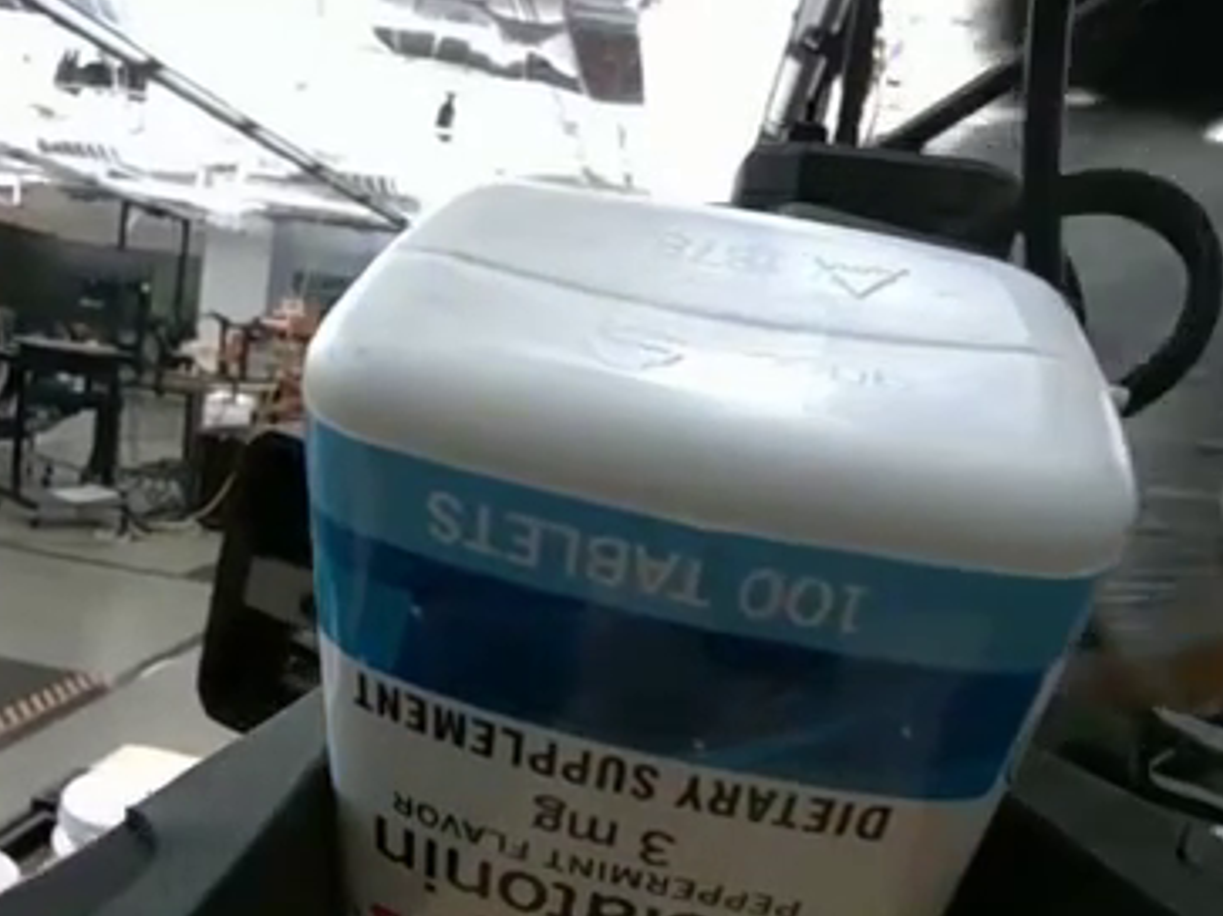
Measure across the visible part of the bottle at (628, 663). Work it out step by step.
Real span ≈ 4.8 cm
Opposite edges: (325, 663), (1062, 663)
Span in pixels = 1062 - 325 = 737 px
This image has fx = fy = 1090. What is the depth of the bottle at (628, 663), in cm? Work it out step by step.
Depth = focal length · real span / span in pixels = 1090 · 4.8 / 737 = 7.1 cm
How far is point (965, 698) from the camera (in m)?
0.07
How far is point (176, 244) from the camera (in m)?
5.11
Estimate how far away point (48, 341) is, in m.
4.98
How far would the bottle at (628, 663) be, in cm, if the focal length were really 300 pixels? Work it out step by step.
Depth = focal length · real span / span in pixels = 300 · 4.8 / 737 = 2.0 cm
